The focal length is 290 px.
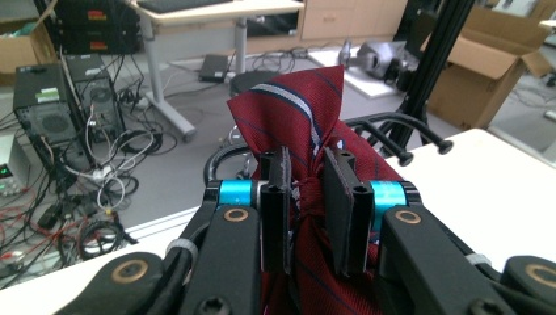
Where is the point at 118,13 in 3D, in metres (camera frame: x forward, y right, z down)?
(2.119, -1.198, -1.079)

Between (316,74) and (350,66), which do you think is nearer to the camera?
(316,74)

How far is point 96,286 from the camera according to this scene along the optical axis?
5.1cm

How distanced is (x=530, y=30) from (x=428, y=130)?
85.72 inches

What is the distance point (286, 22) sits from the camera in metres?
2.771

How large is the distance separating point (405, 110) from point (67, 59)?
170.3 centimetres

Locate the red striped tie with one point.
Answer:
(308, 124)

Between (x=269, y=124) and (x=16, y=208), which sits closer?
(x=269, y=124)

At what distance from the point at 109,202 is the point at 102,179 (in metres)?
0.135

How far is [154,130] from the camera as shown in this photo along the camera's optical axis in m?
1.561

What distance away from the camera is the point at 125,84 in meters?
1.907

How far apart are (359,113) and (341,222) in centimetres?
205.0

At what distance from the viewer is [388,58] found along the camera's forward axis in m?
2.310

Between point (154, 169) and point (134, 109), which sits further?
point (134, 109)

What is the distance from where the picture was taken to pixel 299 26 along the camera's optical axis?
2789 mm

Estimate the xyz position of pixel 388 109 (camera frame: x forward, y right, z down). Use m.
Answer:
(2.108, 0.820, -0.356)

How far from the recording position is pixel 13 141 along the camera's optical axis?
1.180m

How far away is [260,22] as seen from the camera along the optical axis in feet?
8.671
